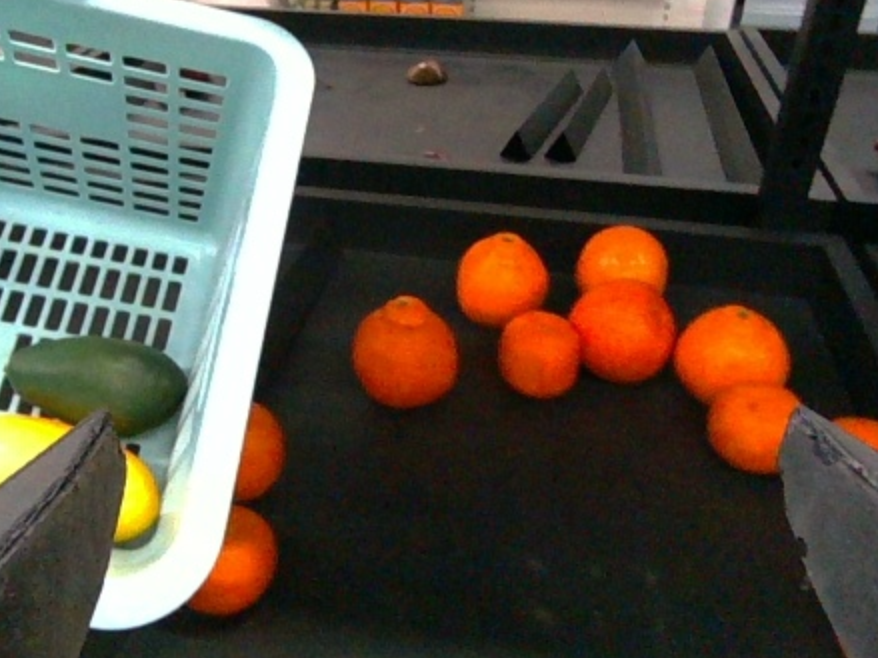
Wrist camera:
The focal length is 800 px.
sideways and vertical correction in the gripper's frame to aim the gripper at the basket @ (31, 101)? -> 20.4 cm to the left, then 8.4 cm down.
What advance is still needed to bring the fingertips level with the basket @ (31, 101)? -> Approximately 36.3 cm.
